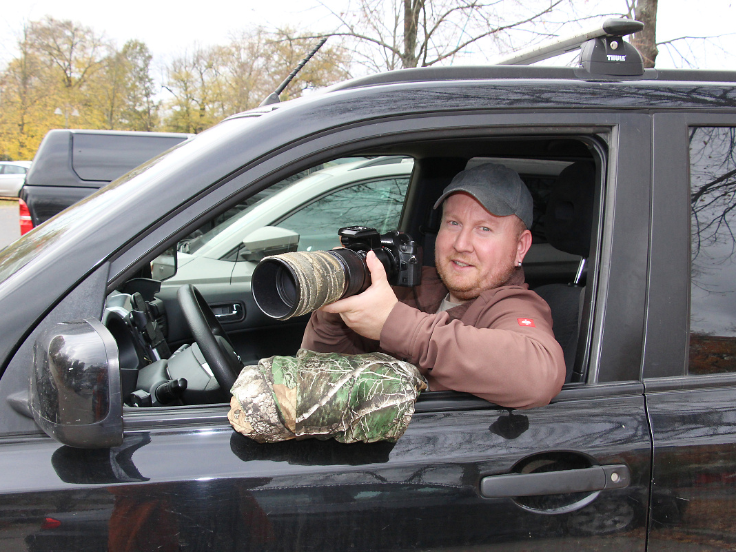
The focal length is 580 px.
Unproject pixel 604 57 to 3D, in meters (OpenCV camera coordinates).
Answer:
(0.55, -0.51, 1.36)

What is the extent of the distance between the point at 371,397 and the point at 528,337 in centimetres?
38

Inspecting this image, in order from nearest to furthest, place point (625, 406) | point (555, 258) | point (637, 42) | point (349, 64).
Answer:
point (625, 406)
point (555, 258)
point (637, 42)
point (349, 64)

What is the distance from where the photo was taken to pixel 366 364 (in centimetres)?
112

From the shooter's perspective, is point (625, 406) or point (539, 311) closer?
point (625, 406)

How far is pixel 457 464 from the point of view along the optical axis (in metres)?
1.06

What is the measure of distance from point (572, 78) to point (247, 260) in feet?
7.36

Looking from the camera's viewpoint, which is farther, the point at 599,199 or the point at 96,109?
the point at 96,109

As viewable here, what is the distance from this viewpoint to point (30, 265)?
108cm

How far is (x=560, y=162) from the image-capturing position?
2431 millimetres

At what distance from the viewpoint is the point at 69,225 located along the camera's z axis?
123 cm

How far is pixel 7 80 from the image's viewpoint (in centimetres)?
2939

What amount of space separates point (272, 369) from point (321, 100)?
55 centimetres

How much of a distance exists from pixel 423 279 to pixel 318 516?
3.51 ft

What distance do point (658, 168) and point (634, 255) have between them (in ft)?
0.64

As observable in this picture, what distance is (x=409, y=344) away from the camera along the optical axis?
116 cm

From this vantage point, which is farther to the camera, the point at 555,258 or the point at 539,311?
the point at 555,258

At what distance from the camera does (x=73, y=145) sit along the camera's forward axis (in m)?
4.55

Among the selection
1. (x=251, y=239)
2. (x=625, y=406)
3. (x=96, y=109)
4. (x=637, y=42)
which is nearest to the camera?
(x=625, y=406)

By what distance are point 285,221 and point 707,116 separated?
2606 mm

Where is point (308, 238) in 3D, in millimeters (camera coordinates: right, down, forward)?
(-371, -231, 3583)

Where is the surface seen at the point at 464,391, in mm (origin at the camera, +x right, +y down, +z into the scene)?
(191, 229, 1150)

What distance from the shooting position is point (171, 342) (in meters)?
2.50
